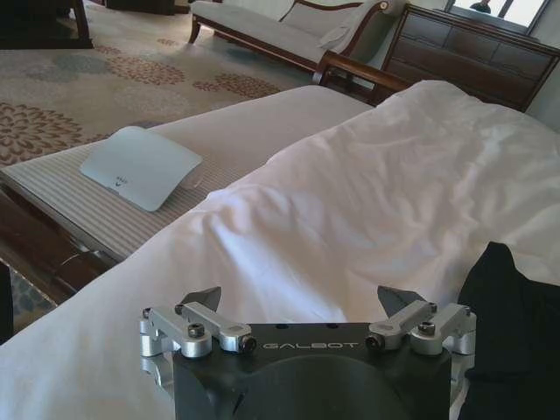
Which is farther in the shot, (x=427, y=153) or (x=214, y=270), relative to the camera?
(x=427, y=153)

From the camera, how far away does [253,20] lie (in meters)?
3.13

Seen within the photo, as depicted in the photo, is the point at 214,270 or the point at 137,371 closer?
the point at 137,371

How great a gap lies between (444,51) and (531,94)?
690mm

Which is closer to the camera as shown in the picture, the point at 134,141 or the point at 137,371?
the point at 137,371

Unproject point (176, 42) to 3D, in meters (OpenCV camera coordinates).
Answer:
(-0.974, -1.609, 3.220)

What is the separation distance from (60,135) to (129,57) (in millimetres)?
1326

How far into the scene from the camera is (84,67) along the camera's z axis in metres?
2.19

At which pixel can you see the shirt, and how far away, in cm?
(516, 325), 31.0 cm

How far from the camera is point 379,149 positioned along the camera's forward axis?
61.2cm

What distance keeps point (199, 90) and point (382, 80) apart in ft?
4.37

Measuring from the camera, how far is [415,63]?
2.75 m

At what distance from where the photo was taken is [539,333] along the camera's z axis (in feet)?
1.04

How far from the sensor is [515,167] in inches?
30.09

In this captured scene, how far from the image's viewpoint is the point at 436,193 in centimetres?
56.6

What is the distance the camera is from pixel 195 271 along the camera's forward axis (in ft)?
0.91

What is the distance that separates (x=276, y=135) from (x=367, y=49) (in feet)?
7.48

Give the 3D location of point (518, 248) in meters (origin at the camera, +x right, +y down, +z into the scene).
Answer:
(0.334, 0.049, 0.481)
